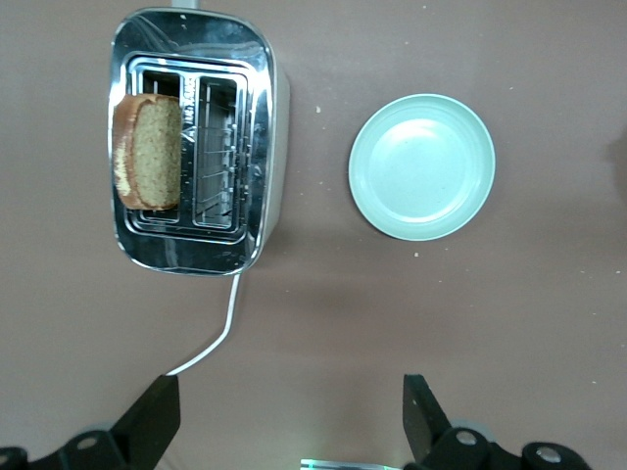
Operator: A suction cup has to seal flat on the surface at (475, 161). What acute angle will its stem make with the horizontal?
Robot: Approximately 69 degrees
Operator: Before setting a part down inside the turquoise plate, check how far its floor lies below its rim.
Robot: Approximately 1.7 cm
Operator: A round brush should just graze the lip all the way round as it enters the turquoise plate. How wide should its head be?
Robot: Approximately 18.6 cm
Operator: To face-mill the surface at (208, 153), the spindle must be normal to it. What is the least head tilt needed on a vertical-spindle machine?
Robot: Approximately 83 degrees
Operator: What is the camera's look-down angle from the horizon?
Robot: Approximately 77 degrees
